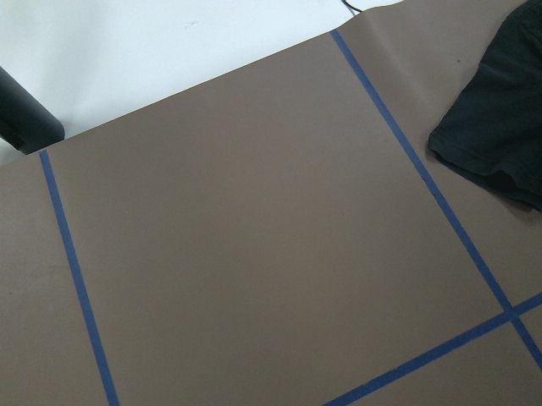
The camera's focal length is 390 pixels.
[request] Estimate depth: the surface at <103, 52>.
Options: 2815 mm | 659 mm | 1362 mm | 319 mm
[reply] 659 mm
[request] What's farther from the viewpoint: the surface at <326, 152> or the surface at <112, 364>?
Options: the surface at <112, 364> | the surface at <326, 152>
[reply] the surface at <326, 152>
[request] Compute the depth of the surface at <44, 227> in camera coordinates.
Options: 463 mm | 914 mm
[reply] 463 mm
[request] What distance is there between the surface at <326, 152> and the surface at <103, 52>?
Options: 288 mm | 125 mm | 438 mm | 189 mm
[reply] 438 mm
[request] what's the real distance the surface at <73, 196> to the surface at <22, 342>
Options: 491 mm | 289 mm | 170 mm
[reply] 170 mm
[request] please estimate depth for the surface at <219, 133>
Options: 991 mm | 490 mm
[reply] 490 mm
[request] please estimate depth for the surface at <22, 342>
Options: 1455 mm | 228 mm | 422 mm | 784 mm
[reply] 422 mm
